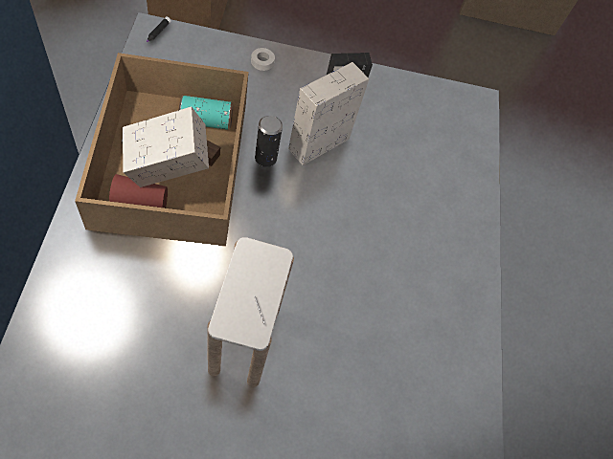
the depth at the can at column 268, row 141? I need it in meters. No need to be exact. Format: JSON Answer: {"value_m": 1.3}
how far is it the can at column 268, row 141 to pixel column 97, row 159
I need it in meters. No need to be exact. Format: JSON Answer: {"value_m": 0.4}
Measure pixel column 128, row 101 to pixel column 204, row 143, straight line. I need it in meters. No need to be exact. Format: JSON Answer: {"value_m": 0.3}
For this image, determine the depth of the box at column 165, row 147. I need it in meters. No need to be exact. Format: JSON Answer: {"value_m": 1.2}
